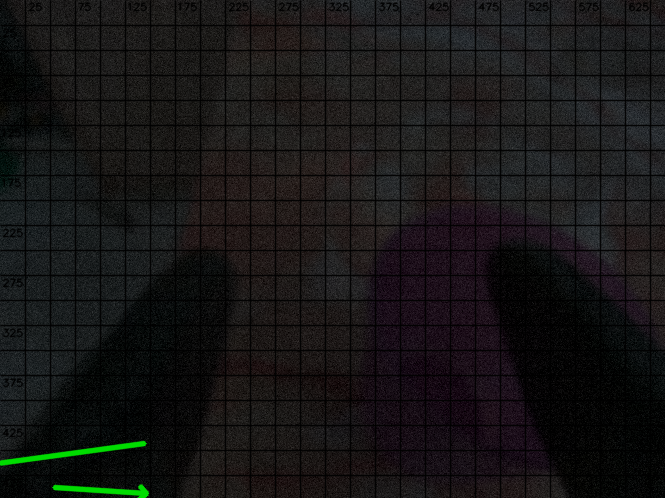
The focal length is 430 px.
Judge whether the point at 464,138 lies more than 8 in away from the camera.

yes

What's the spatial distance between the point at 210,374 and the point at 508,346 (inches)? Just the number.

2.5

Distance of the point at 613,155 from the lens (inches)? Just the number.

11.7

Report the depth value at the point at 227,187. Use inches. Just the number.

9.5

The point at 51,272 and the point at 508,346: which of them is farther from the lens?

point at 51,272

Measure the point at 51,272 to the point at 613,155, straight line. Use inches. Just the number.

46.4

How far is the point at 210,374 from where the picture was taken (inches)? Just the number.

3.4

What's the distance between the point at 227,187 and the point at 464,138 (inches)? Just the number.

6.5

